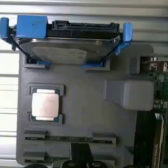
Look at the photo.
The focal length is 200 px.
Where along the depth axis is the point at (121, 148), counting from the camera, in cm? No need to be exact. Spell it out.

Thirty-four centimetres.

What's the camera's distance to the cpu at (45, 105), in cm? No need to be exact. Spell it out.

Thirty-one centimetres.

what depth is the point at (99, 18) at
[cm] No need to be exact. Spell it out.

Thirty-four centimetres.

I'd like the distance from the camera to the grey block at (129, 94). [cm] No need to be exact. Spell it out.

Twenty centimetres.

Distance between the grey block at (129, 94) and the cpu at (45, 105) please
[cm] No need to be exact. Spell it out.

Sixteen centimetres.

